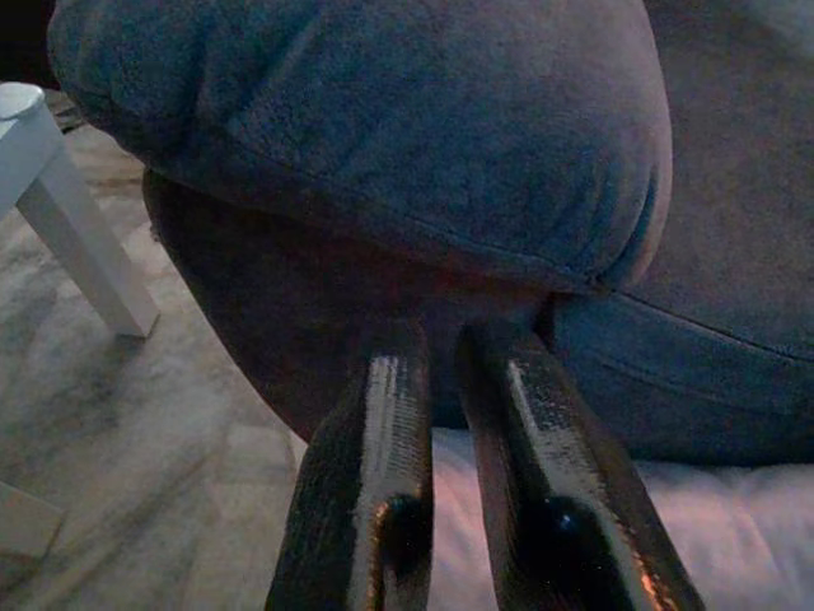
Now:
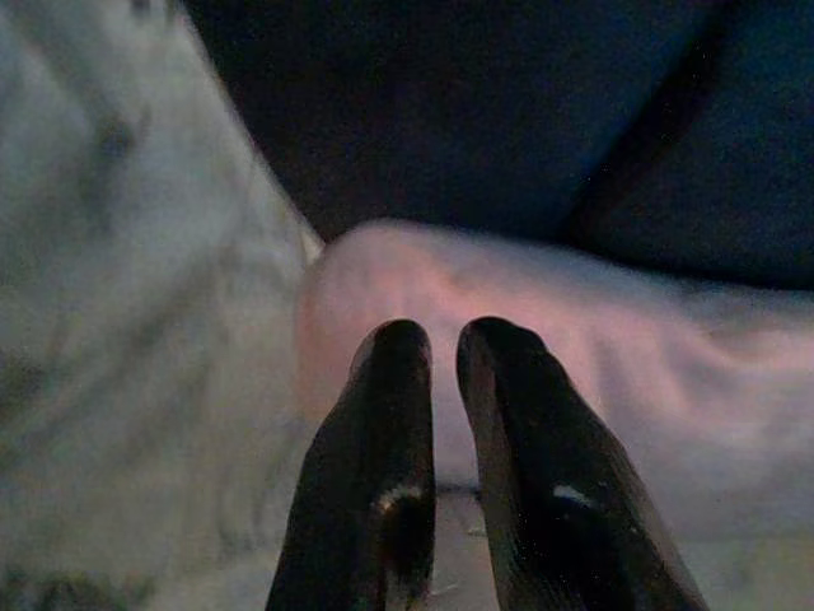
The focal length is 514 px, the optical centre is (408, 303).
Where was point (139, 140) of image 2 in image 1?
[148, 341]
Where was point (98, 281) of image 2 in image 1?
[100, 469]
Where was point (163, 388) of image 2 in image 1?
[151, 571]
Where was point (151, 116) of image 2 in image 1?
[160, 320]
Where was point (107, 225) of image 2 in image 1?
[113, 417]
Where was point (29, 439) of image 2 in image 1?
out of view
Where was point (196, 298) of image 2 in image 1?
[188, 481]
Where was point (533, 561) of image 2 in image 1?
on the gripper
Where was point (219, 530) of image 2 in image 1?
out of view
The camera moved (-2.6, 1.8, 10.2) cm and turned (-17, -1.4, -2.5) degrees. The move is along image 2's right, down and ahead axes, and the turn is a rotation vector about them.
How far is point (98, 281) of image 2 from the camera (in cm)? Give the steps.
In image 1: (100, 469)
Lens distortion: small
Corrected for the turn = (100, 469) rotated by (17, 1.4, 2.5) degrees = (127, 298)
Disparity in x = 127 - 98 = 29 px
Pixels from centre = 127 - 408 = -281 px
Depth = (focal length · move right - pixels from centre · move ahead) / disparity = (514 · (-2.6) - (-281) · 10.2) / 29 = (-1336.4 - (-2866.2)) / 29 = 1529.8 / 29 = 52.8 cm
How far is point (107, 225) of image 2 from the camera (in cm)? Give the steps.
In image 1: (113, 417)
Lens distortion: small
Corrected for the turn = (113, 417) rotated by (17, 1.4, 2.5) degrees = (133, 250)
Disparity in x = 133 - 107 = 26 px
Pixels from centre = 133 - 408 = -275 px
Depth = (focal length · move right - pixels from centre · move ahead) / disparity = (514 · (-2.6) - (-275) · 10.2) / 26 = (-1336.4 - (-2805)) / 26 = 1468.6 / 26 = 56.5 cm
